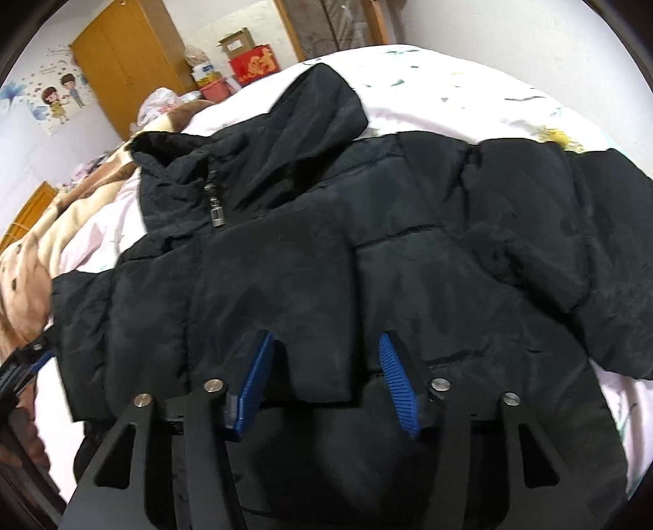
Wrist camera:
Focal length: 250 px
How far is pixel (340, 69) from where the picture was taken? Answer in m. Pixel (340, 69) sits about 0.548 meters away.
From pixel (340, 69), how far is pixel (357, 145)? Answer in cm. Close to 59.2 centimeters.
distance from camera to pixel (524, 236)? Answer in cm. Maybe 10.3 centimeters.
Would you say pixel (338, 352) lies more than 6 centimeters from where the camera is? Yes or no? yes
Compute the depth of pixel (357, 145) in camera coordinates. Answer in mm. Estimated at 199 millimeters.
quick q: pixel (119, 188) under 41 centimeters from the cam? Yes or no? no
